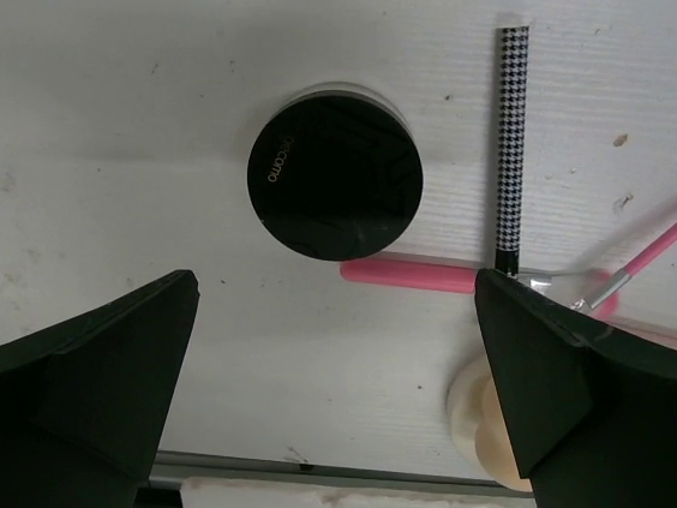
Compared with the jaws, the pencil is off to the right.
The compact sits 0.036 m from the gripper's fingertips.
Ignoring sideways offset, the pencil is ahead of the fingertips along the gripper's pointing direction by 0.052 m.
